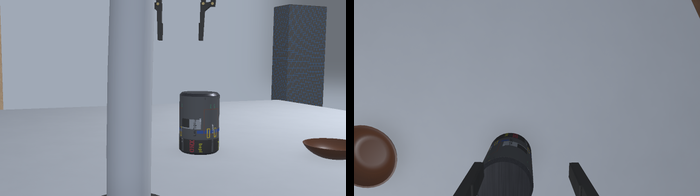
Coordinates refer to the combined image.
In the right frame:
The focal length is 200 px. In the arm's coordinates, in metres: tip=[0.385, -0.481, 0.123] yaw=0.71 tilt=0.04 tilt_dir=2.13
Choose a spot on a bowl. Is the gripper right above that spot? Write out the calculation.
Bowl: pixel (373, 157)
Spot straight below the gripper: (526, 113)
Error right in the picture: about -0.271 m
Error up in the picture: about -0.077 m
Picture right, in the arm's axes = (cos(yaw), sin(yaw)) = (cos(0.71), sin(0.71)) = (0.758, 0.652)
Picture up, in the arm's axes = (-sin(yaw), cos(yaw)) = (-0.652, 0.758)
Move = error right * picture right + error up * picture up = -0.271 * (0.758, 0.652) + (-0.077) * (-0.652, 0.758) = (-0.155, -0.235) m
Goal = tip + move = (0.385, -0.481) + (-0.155, -0.235) = (0.230, -0.716) m
Distance to move = sqrt((-0.155)^2 + (-0.235)^2) = 0.282 m
Lined up (within 0.02 m)? 0.282 >= 0.02, so no
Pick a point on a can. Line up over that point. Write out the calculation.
Can: pixel (507, 167)
Spot straight below the gripper: (526, 113)
Error right in the picture: about -0.023 m
Error up in the picture: about -0.045 m
Picture right, in the arm's axes = (cos(yaw), sin(yaw)) = (cos(0.71), sin(0.71)) = (0.758, 0.652)
Picture up, in the arm's axes = (-sin(yaw), cos(yaw)) = (-0.652, 0.758)
Move = error right * picture right + error up * picture up = -0.023 * (0.758, 0.652) + (-0.045) * (-0.652, 0.758) = (0.012, -0.049) m
Goal = tip + move = (0.385, -0.481) + (0.012, -0.049) = (0.397, -0.530) m
Distance to move = sqrt(0.012^2 + (-0.049)^2) = 0.050 m
Lined up before the move (within 0.02 m)? 0.050 >= 0.02, so no
